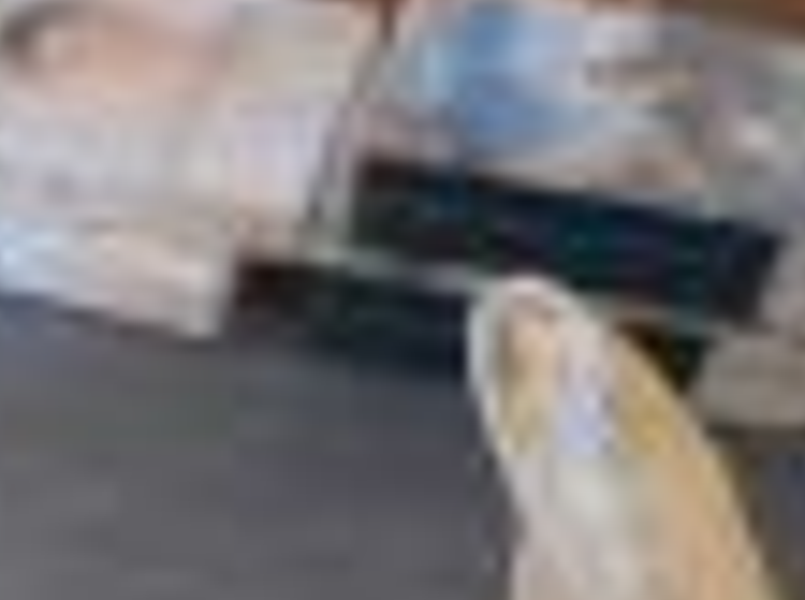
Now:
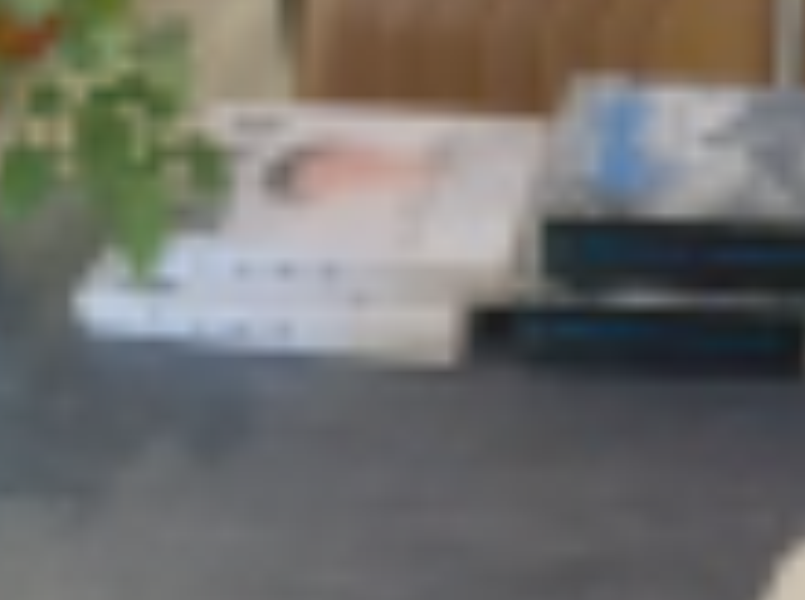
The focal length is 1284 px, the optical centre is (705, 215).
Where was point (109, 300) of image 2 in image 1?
out of view
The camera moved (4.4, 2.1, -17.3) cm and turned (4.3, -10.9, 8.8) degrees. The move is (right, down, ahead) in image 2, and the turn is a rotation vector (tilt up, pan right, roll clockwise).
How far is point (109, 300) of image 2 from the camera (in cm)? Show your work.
Same point in image 1: out of view, so can't triangulate
Depth by eye ≈ 62.1 cm
